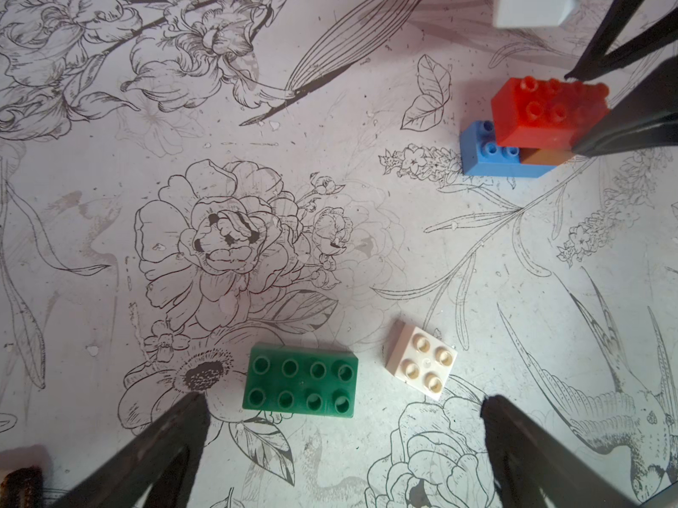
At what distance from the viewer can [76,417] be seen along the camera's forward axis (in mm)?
172

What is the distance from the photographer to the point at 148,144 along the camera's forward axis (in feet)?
0.64

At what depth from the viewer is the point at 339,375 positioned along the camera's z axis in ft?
0.55

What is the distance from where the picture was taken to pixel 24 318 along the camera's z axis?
0.18 meters

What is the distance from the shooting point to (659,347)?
0.21m

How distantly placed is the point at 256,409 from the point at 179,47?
0.24 meters

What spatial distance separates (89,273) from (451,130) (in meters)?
0.27

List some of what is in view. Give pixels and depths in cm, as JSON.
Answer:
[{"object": "orange brick", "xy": [544, 156], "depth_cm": 19.1}]

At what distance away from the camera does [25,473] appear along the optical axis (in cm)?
15.8

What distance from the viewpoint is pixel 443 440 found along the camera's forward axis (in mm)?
190

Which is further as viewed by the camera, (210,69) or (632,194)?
(632,194)

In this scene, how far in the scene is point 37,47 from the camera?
19.7 cm

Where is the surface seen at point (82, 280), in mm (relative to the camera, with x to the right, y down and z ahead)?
(-158, 15, 181)

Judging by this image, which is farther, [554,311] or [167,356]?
[554,311]

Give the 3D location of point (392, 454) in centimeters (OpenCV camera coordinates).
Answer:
(3.5, 12.2, 18.6)

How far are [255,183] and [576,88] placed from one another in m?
0.21

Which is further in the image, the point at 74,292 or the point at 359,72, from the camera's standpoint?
the point at 359,72

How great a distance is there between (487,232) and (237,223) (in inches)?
7.18
